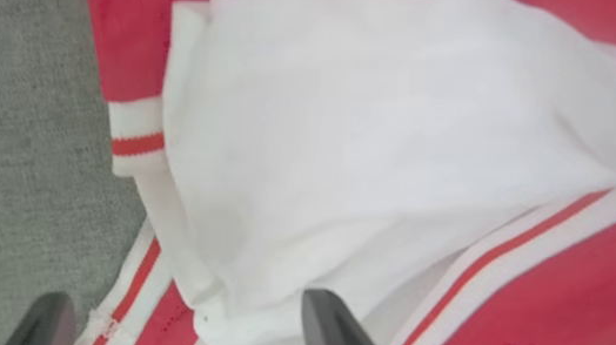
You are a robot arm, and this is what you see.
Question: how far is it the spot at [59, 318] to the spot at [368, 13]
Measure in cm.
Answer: 12.0

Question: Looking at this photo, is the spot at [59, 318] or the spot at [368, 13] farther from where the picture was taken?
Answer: spot at [368, 13]

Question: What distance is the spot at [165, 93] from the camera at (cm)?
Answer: 16.6

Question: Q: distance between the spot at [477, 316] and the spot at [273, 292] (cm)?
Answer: 7.2

